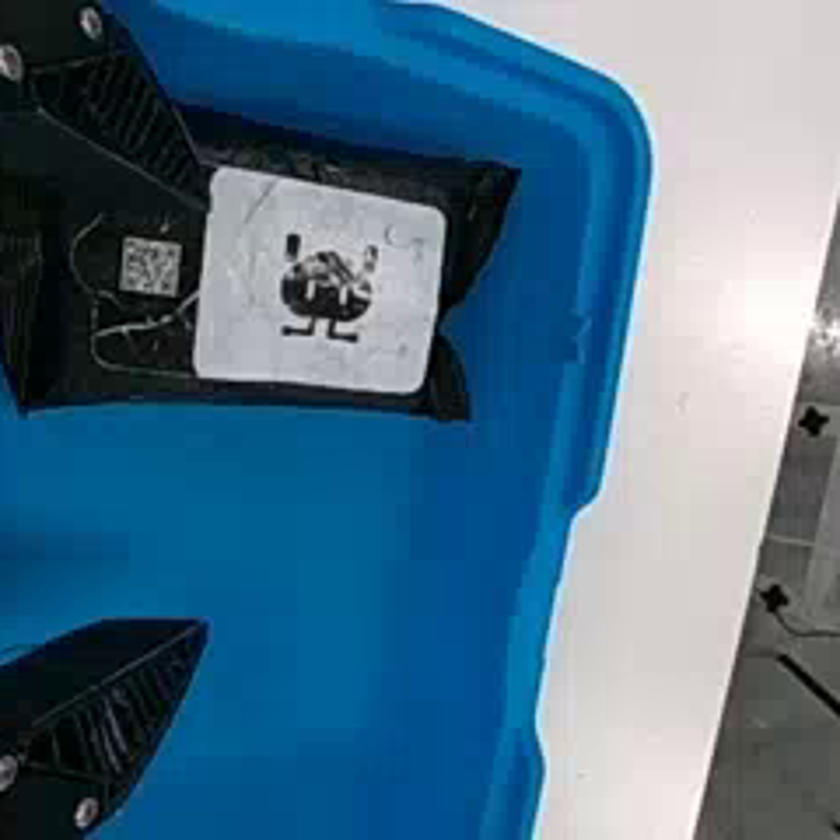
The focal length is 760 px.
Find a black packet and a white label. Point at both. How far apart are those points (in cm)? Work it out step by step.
Black packet: pixel (89, 271), depth ≈ 19.3 cm
White label: pixel (323, 271), depth ≈ 21.4 cm
Offset across the image ≈ 5.6 cm
Depth offset = 21.4 - 19.3 = 2.1 cm
Distance = √(offset across the image² + depth offset²) = √(5.6² + 2.1²) = 6.0 cm
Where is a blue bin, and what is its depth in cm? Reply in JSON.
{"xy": [351, 533], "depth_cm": 27.3}
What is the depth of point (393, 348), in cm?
22.9
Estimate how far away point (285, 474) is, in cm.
25.5
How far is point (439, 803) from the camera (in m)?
0.261
